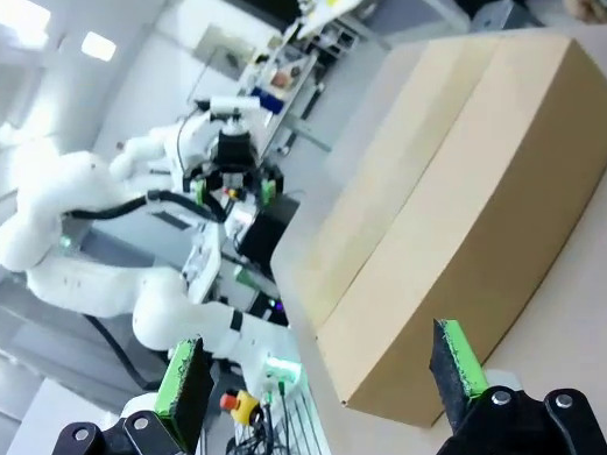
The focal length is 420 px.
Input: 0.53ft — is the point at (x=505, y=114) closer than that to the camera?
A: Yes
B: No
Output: B: No
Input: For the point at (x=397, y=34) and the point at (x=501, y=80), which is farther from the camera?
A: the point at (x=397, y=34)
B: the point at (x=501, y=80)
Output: A: the point at (x=397, y=34)
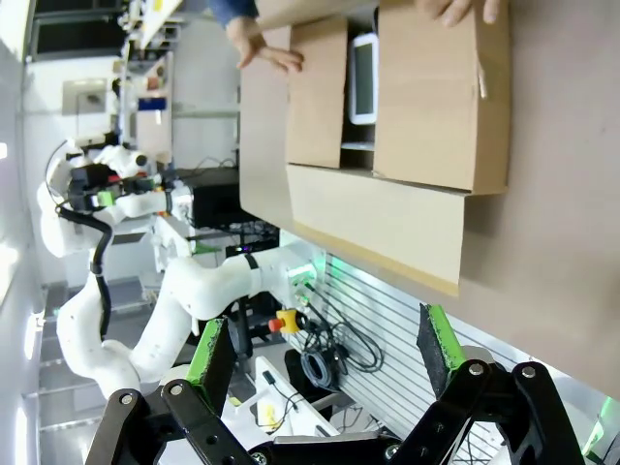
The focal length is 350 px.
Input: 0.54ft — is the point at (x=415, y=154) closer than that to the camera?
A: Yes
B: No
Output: B: No
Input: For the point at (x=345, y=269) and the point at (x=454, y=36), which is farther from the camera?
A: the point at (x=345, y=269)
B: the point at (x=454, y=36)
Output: A: the point at (x=345, y=269)
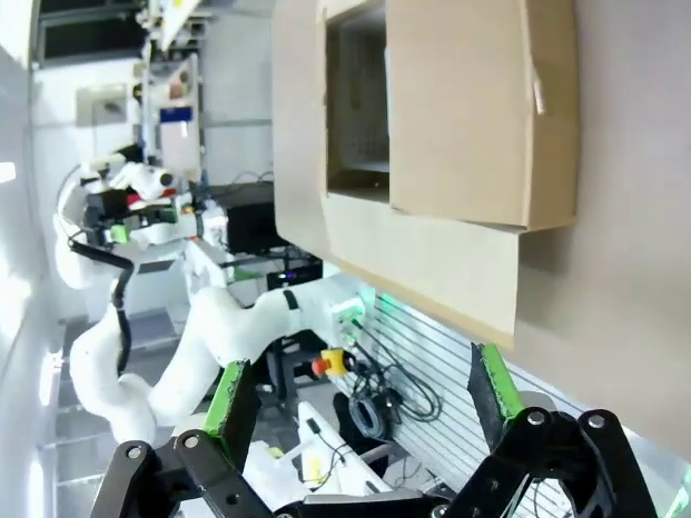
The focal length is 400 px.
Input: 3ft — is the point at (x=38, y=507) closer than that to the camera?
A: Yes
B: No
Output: B: No
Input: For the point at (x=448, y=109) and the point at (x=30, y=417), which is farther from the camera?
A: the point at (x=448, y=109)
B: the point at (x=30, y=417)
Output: B: the point at (x=30, y=417)
